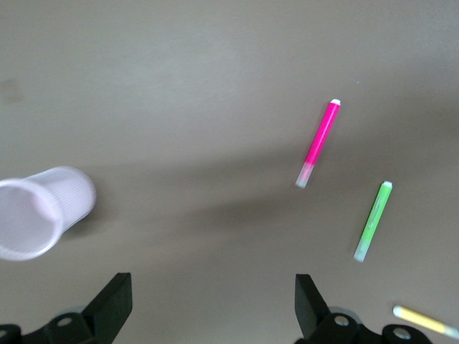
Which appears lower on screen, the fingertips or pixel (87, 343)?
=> In the camera image, pixel (87, 343) appears lower than the fingertips.
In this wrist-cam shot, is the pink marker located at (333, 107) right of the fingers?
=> Yes.
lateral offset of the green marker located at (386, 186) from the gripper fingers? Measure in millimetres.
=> My estimate is 244 millimetres right.
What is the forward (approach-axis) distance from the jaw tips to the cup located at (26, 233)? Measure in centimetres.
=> That'd be 17.8 centimetres.
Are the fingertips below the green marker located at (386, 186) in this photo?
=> Yes.
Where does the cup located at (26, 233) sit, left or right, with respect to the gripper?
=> My answer: left.
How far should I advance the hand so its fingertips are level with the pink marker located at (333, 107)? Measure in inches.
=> Close to 9.3 inches.
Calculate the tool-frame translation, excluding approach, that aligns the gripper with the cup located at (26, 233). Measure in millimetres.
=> Shift 247 millimetres left and 26 millimetres down.
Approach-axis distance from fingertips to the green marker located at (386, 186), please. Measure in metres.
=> 0.257 metres from the fingertips.
